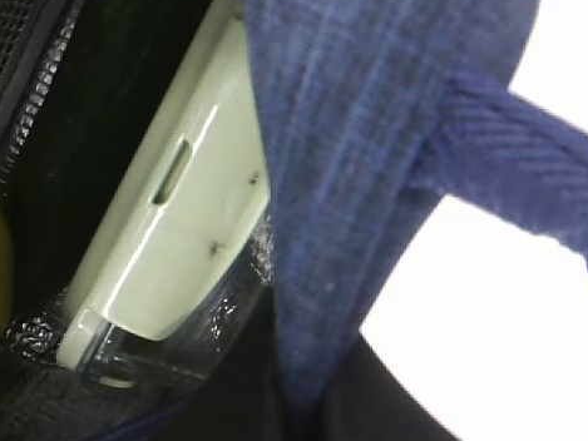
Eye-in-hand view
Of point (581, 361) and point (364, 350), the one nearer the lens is point (364, 350).
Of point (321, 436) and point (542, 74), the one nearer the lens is point (321, 436).
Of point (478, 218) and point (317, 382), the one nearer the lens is point (317, 382).
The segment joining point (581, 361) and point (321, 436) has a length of 264 mm.
